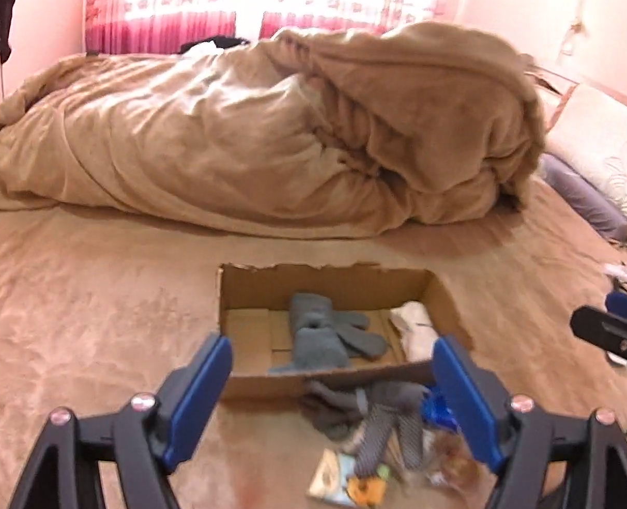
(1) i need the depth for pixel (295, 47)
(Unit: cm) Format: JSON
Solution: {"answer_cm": 48.0}
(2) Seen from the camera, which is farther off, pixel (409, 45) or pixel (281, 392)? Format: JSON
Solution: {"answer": "pixel (409, 45)"}
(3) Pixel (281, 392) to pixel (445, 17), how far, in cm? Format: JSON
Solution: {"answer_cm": 319.8}
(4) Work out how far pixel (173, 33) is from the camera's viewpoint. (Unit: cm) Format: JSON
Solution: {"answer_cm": 195.3}
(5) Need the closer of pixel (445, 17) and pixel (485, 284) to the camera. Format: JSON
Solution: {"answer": "pixel (485, 284)"}
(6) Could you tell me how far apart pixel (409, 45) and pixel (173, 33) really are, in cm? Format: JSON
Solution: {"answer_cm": 259.8}
